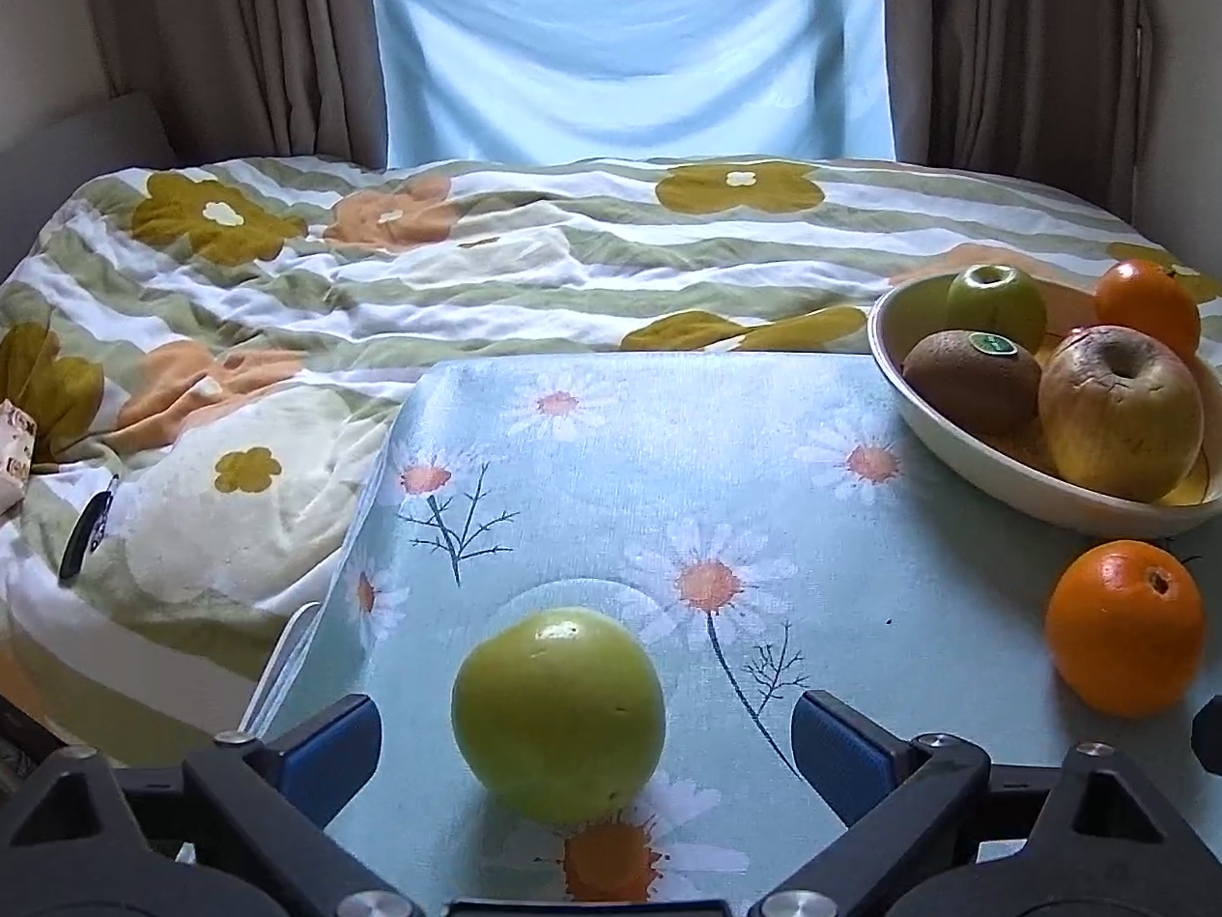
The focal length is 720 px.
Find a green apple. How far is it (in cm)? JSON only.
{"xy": [557, 704], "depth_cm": 16.4}
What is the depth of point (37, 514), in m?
0.64
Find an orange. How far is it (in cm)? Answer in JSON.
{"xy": [1126, 613], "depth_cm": 16.3}
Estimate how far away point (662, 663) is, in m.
0.22
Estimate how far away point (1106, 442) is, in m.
0.20
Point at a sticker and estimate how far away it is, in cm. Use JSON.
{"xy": [986, 342], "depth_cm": 26.2}
